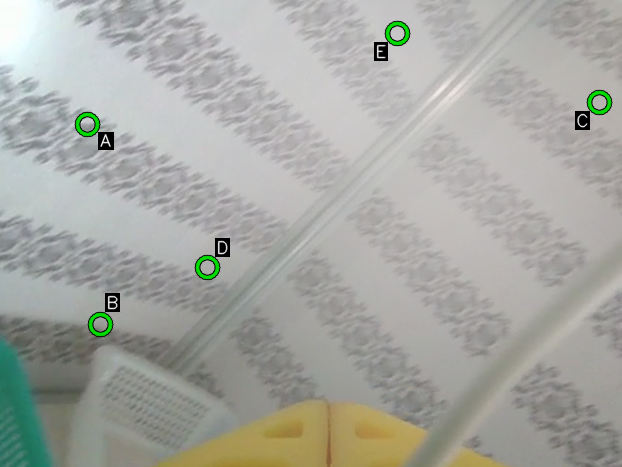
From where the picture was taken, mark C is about 762 millimetres away.
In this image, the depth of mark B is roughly 788 millimetres.
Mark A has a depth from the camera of 558 millimetres.
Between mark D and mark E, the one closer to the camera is mark E.
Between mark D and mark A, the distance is 332 millimetres.
